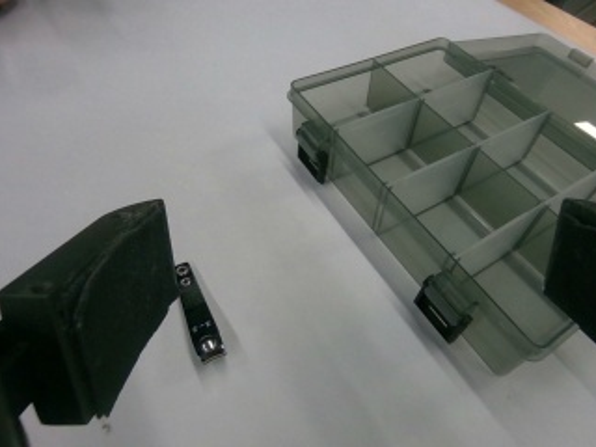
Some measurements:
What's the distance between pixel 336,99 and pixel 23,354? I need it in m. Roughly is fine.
0.24 metres
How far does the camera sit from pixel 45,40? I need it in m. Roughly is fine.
0.35 metres
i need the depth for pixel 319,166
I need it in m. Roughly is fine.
0.24 metres
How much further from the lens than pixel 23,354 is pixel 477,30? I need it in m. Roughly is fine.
0.32 metres
